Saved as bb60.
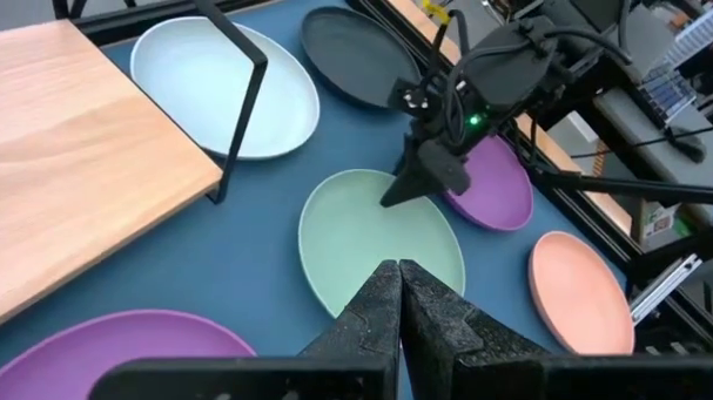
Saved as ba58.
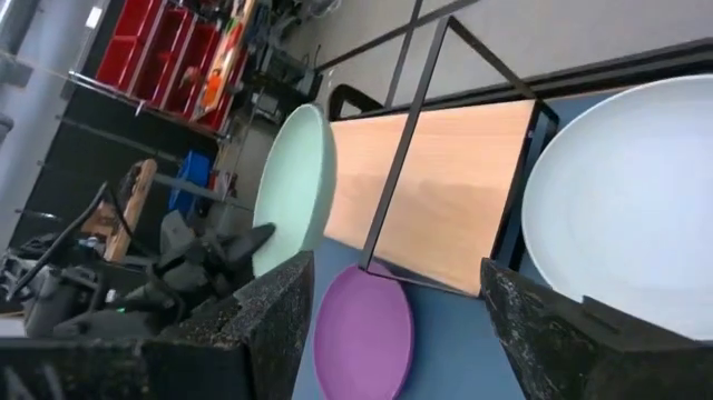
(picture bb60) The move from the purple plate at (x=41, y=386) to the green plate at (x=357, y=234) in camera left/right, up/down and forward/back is 19.2 cm right, 8.6 cm up and 18.1 cm forward.
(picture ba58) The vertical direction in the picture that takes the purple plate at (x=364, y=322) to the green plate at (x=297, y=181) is up.
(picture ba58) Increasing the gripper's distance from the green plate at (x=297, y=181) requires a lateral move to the right.
